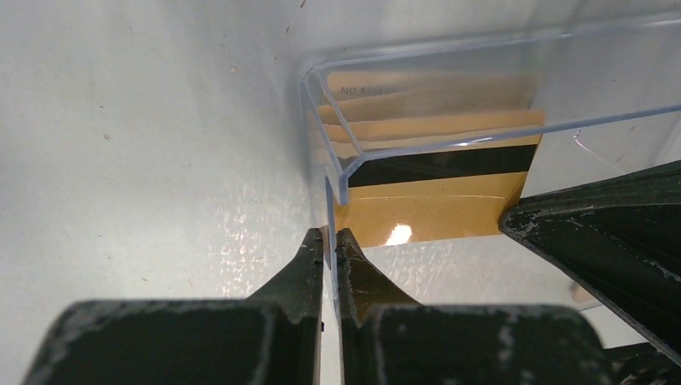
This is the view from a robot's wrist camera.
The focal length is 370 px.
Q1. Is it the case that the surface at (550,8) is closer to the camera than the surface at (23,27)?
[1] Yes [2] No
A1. [2]

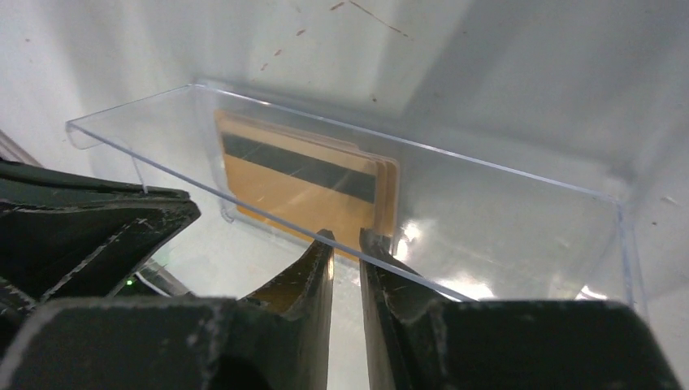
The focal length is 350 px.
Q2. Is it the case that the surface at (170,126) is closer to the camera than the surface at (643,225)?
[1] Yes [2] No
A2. [2]

